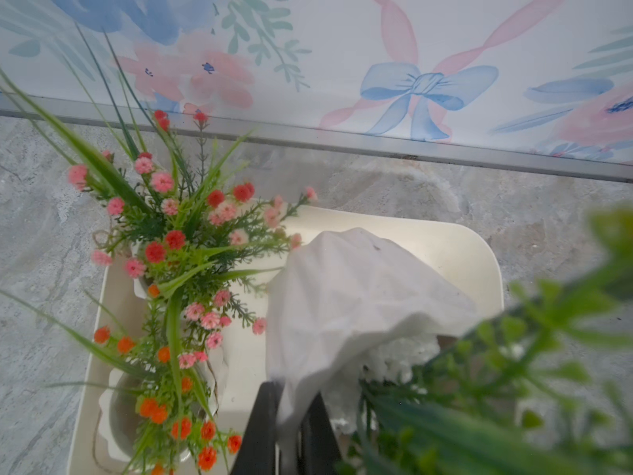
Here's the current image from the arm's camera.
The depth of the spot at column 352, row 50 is twenty-seven centimetres.
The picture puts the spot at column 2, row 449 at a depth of twenty-one centimetres.
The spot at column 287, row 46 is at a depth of twenty-six centimetres.
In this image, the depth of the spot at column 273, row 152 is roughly thirty-four centimetres.
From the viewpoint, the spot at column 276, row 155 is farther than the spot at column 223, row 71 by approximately five centimetres.
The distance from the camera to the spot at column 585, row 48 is twenty-nine centimetres.
